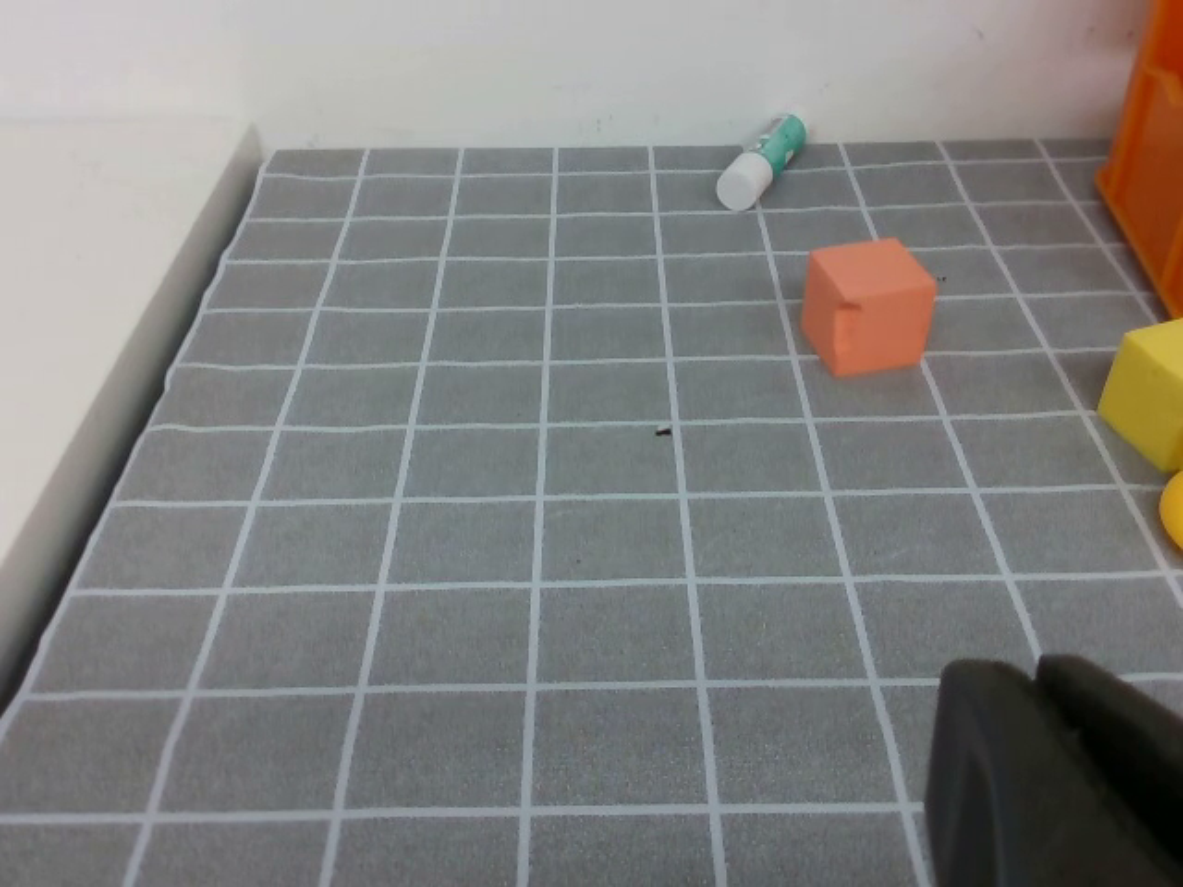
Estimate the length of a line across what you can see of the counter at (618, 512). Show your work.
True size ~ 35.2 cm
Opposite edges: (105, 514), (1153, 511)
Size in pixels = sqrt((1153 - 105)**2 + (514 - 511)**2) = 1048 px
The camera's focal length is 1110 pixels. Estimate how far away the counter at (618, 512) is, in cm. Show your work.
Distance = focal length * true size / size in pixels = 1110 * 35.2 / 1048 = 37.3 cm
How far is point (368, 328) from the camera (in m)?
0.47
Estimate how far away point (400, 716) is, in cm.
31.7
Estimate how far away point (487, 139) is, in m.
0.59
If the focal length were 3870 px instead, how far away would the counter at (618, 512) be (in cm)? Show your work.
Distance = focal length * true size / size in pixels = 3870 * 35.2 / 1048 = 130.0 cm
